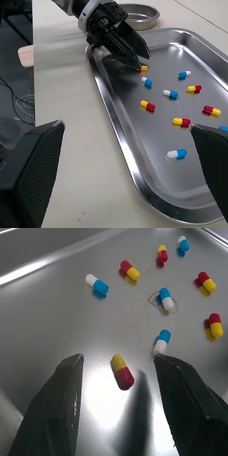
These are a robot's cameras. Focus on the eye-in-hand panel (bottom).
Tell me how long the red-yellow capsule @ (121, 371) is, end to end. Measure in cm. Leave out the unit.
2.1
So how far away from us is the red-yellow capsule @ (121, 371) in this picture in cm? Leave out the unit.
11.0
